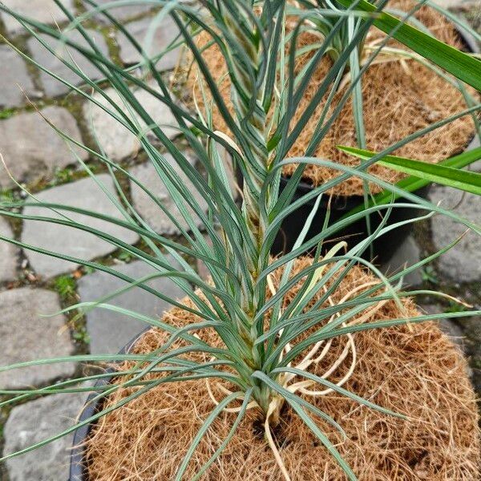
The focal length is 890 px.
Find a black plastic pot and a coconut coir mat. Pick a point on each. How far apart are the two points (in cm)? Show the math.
Black plastic pot: at (344, 208), depth: about 78.4 cm
Coconut coir mat: at (369, 432), depth: about 63.2 cm
Difference in the image plane: about 16.5 cm
Depth difference = 78.4 - 63.2 = 15.2 cm
Straight-line distance = sqrt(difference in the image plane^2 + depth difference^2) = sqrt(16.5^2 + 15.2^2) = 22.4 cm
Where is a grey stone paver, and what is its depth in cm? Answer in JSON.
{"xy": [70, 234], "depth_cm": 95.2}
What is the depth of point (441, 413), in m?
0.638
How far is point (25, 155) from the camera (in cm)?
99.9
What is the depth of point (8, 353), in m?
0.876
